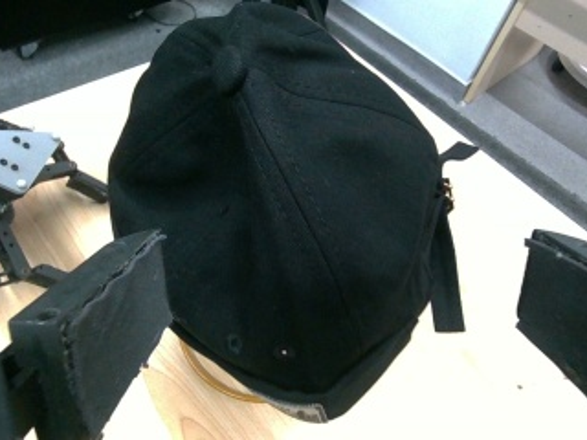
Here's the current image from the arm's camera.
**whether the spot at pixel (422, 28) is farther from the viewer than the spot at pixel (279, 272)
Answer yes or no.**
yes

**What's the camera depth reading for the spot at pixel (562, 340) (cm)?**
8 cm

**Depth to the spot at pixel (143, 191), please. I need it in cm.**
19 cm

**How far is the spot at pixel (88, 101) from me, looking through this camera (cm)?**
50 cm

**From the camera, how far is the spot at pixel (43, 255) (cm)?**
38 cm

